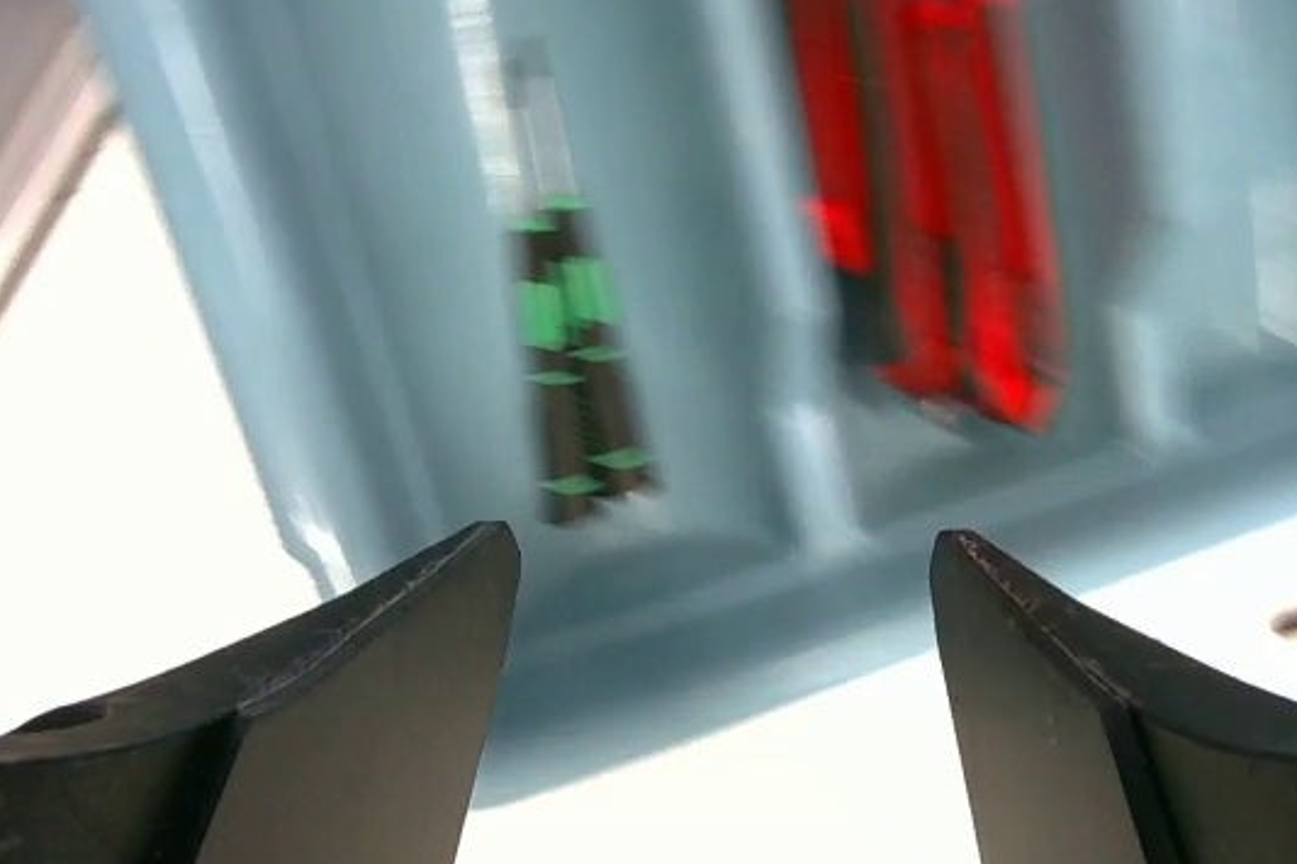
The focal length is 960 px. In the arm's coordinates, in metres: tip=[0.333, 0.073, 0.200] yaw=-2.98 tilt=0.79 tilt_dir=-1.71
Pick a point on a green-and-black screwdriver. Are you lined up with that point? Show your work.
Green-and-black screwdriver: at (568, 366)
Spot straight below the gripper: (597, 420)
Gap right in the picture ≈ -0.009 m
Gap up in the picture ≈ 0.018 m
Picture right, in the arm's axes = (cos(yaw), sin(yaw)) = (cos(-2.98), sin(-2.98)) = (-0.987, -0.161)
Picture up, in the arm's axes = (-sin(yaw), cos(yaw)) = (0.161, -0.987)
Move = gap right * picture right + gap up * picture up = -0.009 * (-0.987, -0.161) + 0.018 * (0.161, -0.987) = (0.012, -0.016) m
Target = tip + move = (0.333, 0.073) + (0.012, -0.016) = (0.345, 0.057) m
Length of the move = sqrt(0.012^2 + (-0.016)^2) = 0.02000 m
Lined up (within 0.02 m)? 0.02000 >= 0.02, so no
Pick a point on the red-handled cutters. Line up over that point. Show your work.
Red-handled cutters: at (935, 205)
Spot straight below the gripper: (597, 420)
Gap right in the picture ≈ 0.101 m
Gap up in the picture ≈ 0.069 m
Picture right, in the arm's axes = (cos(yaw), sin(yaw)) = (cos(-2.98), sin(-2.98)) = (-0.987, -0.161)
Picture up, in the arm's axes = (-sin(yaw), cos(yaw)) = (0.161, -0.987)
Move = gap right * picture right + gap up * picture up = 0.101 * (-0.987, -0.161) + 0.069 * (0.161, -0.987) = (-0.089, -0.084) m
Target = tip + move = (0.333, 0.073) + (-0.089, -0.084) = (0.244, -0.011) m
Length of the move = sqrt((-0.089)^2 + (-0.084)^2) = 0.122 m
Lined up before the move (within 0.02 m)? 0.122 >= 0.02, so no
